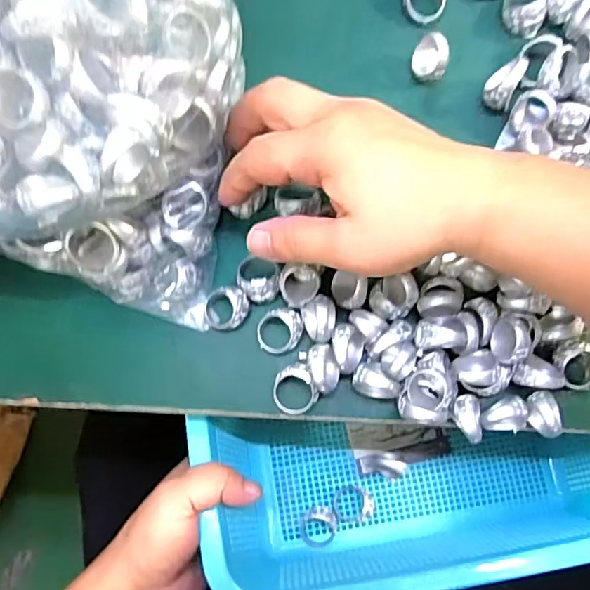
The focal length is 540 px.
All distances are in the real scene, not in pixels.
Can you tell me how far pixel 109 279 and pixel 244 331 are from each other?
0.073m

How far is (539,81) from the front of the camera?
1.038 feet

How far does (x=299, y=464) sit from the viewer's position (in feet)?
1.187

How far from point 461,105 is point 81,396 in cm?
26.8

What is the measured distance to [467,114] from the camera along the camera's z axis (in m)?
0.328

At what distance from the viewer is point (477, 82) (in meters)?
0.328

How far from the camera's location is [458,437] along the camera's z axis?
1.201ft

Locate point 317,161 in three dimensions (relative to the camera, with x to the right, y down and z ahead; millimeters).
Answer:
(10, -52, 236)

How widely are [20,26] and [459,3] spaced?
24.2 centimetres

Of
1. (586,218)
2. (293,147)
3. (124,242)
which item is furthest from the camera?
(124,242)

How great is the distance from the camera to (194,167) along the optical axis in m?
0.290

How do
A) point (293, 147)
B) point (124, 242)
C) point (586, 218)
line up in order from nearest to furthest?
point (586, 218)
point (293, 147)
point (124, 242)

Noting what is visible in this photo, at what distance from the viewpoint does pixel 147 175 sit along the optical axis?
0.835 feet

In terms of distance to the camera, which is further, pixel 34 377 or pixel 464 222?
pixel 34 377

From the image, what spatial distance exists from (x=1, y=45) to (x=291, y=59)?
0.159 metres

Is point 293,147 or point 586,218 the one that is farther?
point 293,147

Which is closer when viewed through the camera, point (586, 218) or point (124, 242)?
point (586, 218)

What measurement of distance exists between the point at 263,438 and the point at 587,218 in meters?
0.246

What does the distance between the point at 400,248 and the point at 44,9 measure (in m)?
0.158

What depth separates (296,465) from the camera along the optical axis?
0.362 m

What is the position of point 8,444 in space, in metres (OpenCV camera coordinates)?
(-0.490, 0.263, 0.936)

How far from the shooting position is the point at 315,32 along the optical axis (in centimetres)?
34.5

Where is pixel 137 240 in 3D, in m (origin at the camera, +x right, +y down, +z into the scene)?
(-0.079, -0.024, 0.290)
